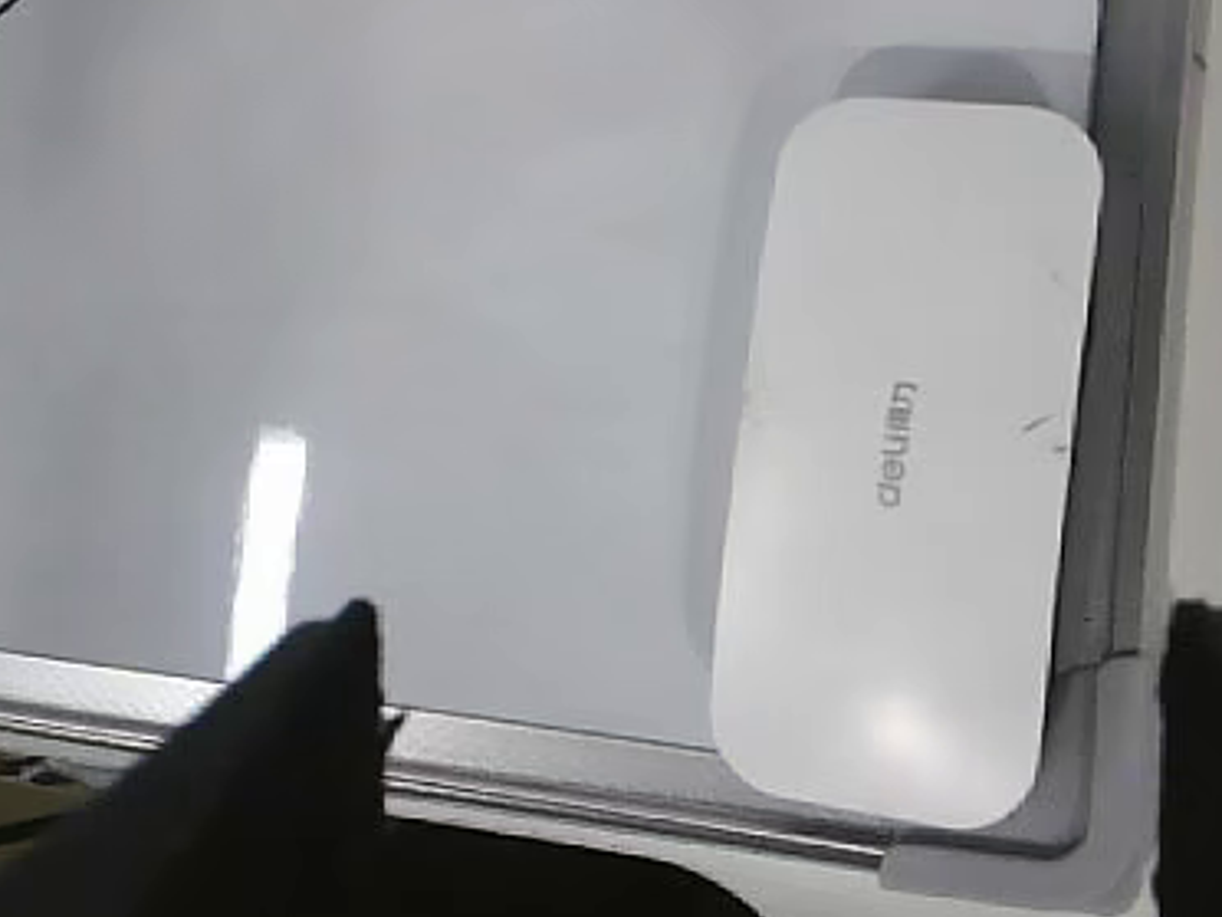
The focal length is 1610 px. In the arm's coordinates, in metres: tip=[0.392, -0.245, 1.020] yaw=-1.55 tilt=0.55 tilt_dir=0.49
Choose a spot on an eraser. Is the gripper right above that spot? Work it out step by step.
Eraser: pixel (908, 458)
Going straight down, the gripper lands at: (1000, 575)
Gap right in the image ≈ -0.017 m
Gap up in the image ≈ 0.021 m
Image right, in the arm's axes = (cos(yaw), sin(yaw)) = (cos(-1.55), sin(-1.55)) = (0.021, -1.000)
Image up, in the arm's axes = (-sin(yaw), cos(yaw)) = (1.000, 0.021)
Move = gap right · image right + gap up · image up = -0.017 · (0.021, -1.000) + 0.021 · (1.000, 0.021) = (0.021, 0.017) m
New position = tip + move = (0.392, -0.245) + (0.021, 0.017) = (0.413, -0.228) m
Distance to move = √(0.021² + 0.017²) = 0.027 m
Lined up (within 0.02 m)? 0.027 ≥ 0.02, so no
